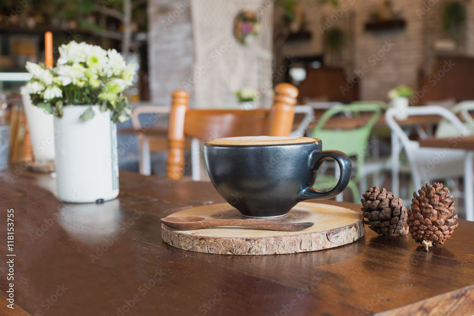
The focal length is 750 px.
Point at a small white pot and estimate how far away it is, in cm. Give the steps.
Pixel: (86, 155)
Opposite edges: (81, 105), (89, 202)
Apparent size = sqrt((89 - 81)^2 + (202 - 105)^2) = 97 px
Real size ≈ 12.2 cm
Distance = focal length * real size / apparent size = 750 * 12.2 / 97 = 94.3 cm
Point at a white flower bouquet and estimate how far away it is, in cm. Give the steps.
Pixel: (83, 81)
Opposite edges: (28, 81), (131, 82)
Apparent size = sqrt((131 - 28)^2 + (82 - 81)^2) = 103 px
Real size ≈ 13.0 cm
Distance = focal length * real size / apparent size = 750 * 13.0 / 103 = 94.7 cm
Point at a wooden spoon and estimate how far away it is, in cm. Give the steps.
Pixel: (214, 223)
Opposite edges: (161, 221), (313, 224)
Apparent size = sqrt((313 - 161)^2 + (224 - 221)^2) = 152 px
Real size ≈ 13.9 cm
Distance = focal length * real size / apparent size = 750 * 13.9 / 152 = 68.6 cm
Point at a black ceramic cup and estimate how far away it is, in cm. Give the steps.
Pixel: (270, 173)
Opposite edges: (208, 171), (350, 173)
Apparent size = sqrt((350 - 208)^2 + (173 - 171)^2) = 142 px
Real size ≈ 13.3 cm
Distance = focal length * real size / apparent size = 750 * 13.3 / 142 = 70.2 cm
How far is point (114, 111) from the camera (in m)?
0.986
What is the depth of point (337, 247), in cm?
66.9
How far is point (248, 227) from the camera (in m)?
0.689
